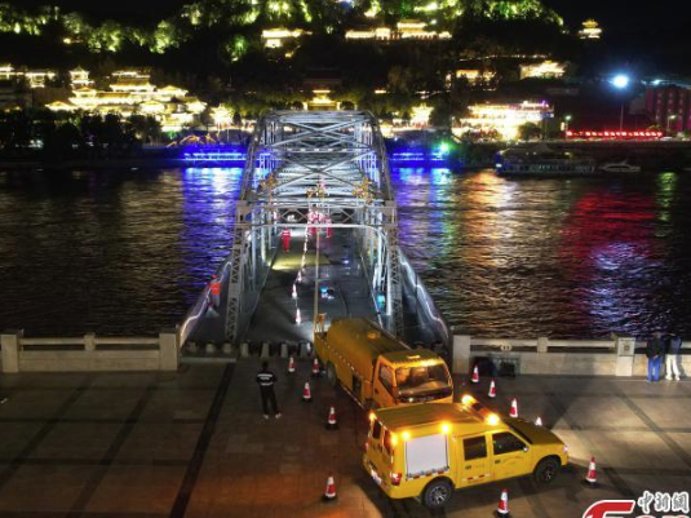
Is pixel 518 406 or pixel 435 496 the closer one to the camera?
pixel 435 496

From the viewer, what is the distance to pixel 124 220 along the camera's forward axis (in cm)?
7279

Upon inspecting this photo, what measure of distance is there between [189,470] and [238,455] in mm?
1166

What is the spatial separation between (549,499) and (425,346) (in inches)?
358

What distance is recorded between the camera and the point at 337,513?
1312cm

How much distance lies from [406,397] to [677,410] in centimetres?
710

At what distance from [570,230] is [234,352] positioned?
56673 millimetres

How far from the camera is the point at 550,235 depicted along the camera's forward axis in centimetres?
6855

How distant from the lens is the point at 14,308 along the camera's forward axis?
40.8 m

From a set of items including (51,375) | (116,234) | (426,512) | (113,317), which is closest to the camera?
(426,512)

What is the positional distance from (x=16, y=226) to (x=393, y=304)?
51444 mm

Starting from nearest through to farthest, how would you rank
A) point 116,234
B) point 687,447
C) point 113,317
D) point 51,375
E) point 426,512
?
point 426,512, point 687,447, point 51,375, point 113,317, point 116,234

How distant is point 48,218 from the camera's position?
239ft

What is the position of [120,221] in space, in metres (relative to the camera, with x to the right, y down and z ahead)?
(-22.64, -3.78, 71.84)

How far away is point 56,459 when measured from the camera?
1483 cm

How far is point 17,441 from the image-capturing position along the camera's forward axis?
15.6m

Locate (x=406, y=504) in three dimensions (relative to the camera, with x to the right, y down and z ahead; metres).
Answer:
(1.12, 4.56, 13.55)

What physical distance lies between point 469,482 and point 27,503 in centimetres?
823

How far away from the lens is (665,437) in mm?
16631

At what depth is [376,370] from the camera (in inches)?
657

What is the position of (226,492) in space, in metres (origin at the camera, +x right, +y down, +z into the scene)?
(-2.27, 4.46, 13.70)

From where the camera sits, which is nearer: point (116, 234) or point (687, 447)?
point (687, 447)
